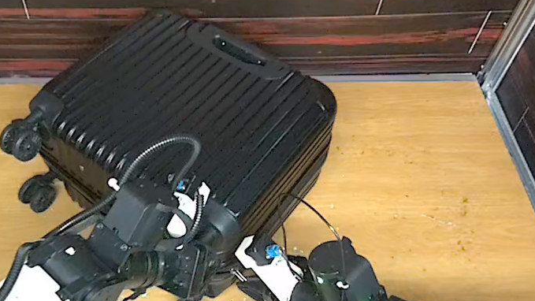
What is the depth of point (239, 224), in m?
0.781
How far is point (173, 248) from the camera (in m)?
0.700
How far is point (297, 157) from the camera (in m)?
0.855
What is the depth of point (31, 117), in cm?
90.5
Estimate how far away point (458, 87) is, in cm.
122.0
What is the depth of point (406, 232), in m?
0.995
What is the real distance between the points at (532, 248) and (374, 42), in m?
0.483
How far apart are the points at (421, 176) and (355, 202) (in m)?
0.139
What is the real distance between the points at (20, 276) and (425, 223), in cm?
74.9
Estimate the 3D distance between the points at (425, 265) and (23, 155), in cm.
67.5
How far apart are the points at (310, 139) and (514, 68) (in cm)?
61.0
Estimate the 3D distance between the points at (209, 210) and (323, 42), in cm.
53.6
